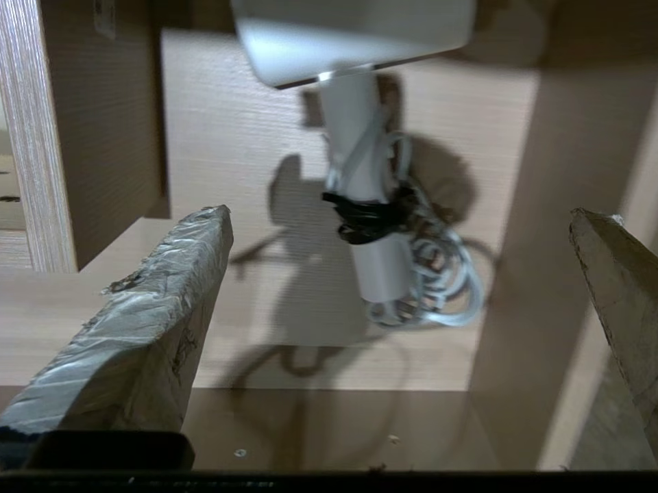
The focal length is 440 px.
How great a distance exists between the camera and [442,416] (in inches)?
13.76

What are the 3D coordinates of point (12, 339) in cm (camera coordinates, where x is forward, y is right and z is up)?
(33.8, -22.7, -6.7)

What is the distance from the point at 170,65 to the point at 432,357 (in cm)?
28.7

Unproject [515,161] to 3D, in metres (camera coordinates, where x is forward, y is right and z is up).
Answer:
(0.309, 0.135, 0.061)

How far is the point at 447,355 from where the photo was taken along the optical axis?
14.30 inches

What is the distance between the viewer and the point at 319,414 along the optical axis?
0.34 meters

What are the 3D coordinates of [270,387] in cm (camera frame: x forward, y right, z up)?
(36.5, -4.7, -11.4)

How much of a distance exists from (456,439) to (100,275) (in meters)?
0.29

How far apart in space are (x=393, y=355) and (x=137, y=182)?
0.741ft

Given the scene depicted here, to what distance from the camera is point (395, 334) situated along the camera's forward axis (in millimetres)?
352

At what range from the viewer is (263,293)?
0.33 metres

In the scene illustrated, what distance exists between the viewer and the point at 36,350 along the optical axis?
0.34 metres

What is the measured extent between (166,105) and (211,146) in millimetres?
37

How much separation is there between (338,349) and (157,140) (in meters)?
0.20

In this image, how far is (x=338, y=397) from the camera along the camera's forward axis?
1.189ft

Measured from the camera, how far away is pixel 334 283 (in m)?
0.33

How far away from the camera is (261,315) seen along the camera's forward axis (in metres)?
0.34

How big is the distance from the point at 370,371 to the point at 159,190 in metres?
0.21
